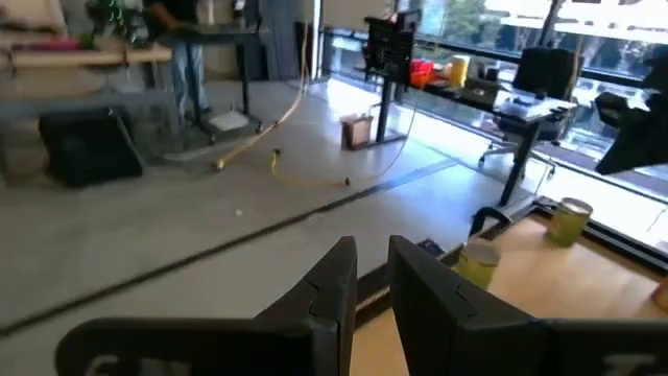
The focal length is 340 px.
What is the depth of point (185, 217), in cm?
210.6
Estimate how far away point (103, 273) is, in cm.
167.5
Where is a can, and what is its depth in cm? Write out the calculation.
Position in the image: (574, 210)
Endpoints: (557, 244), (578, 201)
Apparent size = sqrt((578 - 557)**2 + (244 - 201)**2) = 48 px
Real size ~ 11.2 cm
Depth = focal length * real size / apparent size = 340 * 11.2 / 48 = 79.3 cm
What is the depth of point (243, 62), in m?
3.521
